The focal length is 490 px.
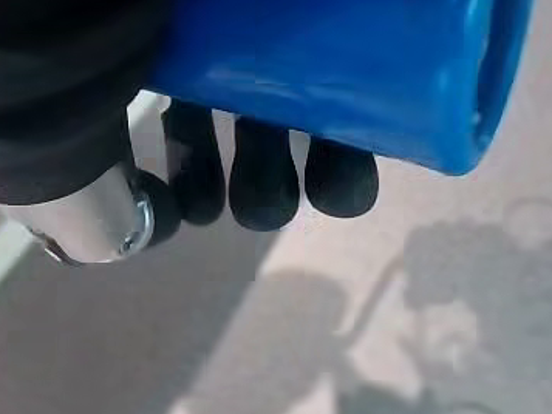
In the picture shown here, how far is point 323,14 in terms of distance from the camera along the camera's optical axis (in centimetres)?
6.9

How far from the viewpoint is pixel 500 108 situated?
0.078 metres

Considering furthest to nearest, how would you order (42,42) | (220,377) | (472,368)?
(220,377)
(472,368)
(42,42)

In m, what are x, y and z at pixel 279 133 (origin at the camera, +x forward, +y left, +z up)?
(0.119, -0.001, 0.018)

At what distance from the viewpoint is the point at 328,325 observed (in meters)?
0.457

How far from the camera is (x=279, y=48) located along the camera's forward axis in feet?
0.241

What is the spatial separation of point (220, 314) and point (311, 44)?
1.447 feet

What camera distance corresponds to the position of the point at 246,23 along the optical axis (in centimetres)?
7.5

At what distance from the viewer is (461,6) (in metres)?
0.062

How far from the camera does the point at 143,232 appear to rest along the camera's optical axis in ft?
0.368

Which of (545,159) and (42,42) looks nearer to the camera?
(42,42)

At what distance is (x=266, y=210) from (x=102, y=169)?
44 mm

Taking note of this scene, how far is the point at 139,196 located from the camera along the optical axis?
108 millimetres

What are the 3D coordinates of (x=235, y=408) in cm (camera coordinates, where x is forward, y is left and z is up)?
(43.8, 3.5, -17.6)

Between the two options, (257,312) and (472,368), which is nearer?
(472,368)

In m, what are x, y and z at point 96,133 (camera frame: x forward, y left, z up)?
(0.076, 0.028, 0.012)

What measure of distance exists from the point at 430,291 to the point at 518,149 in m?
0.186

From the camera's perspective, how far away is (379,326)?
1.452ft

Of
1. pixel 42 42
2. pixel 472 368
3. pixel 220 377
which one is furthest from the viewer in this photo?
pixel 220 377

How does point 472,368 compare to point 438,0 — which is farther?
point 472,368

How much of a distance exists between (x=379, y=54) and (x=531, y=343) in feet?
1.325

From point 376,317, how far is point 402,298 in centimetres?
3.0

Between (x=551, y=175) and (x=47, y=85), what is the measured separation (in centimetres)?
51.3
